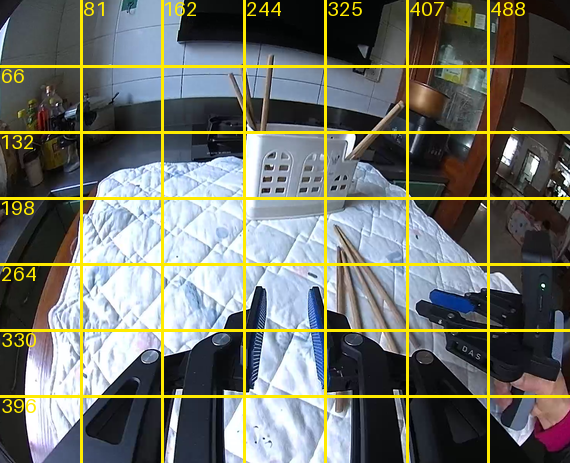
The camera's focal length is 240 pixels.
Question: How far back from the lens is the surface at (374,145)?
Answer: Roughly 101.6 cm

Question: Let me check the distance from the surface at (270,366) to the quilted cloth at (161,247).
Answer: Roughly 21.7 cm

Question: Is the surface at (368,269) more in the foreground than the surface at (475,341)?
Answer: No

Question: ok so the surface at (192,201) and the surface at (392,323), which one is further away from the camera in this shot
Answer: The surface at (192,201)

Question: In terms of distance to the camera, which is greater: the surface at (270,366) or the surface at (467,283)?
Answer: The surface at (467,283)

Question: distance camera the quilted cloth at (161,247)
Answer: Roughly 30.1 cm

